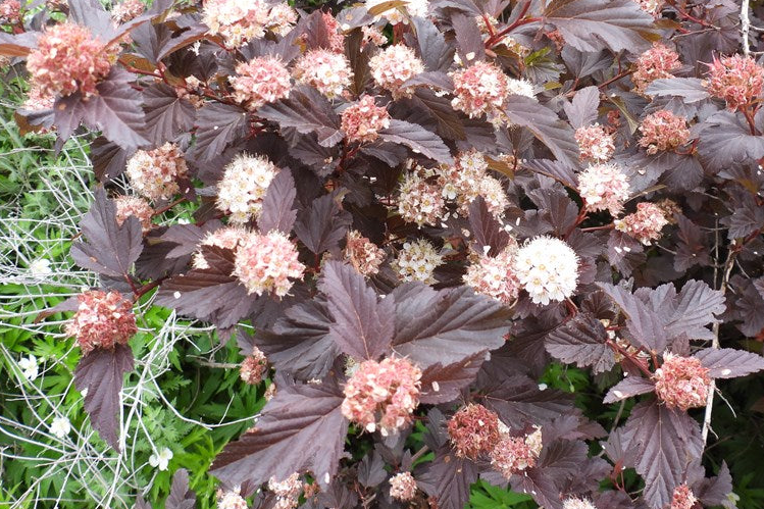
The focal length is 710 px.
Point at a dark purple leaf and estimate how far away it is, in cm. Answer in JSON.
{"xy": [289, 439], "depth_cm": 35.3}
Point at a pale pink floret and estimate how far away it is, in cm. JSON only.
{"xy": [69, 61], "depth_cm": 38.2}
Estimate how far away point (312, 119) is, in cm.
42.9
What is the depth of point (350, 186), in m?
0.474
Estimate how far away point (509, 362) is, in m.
0.485
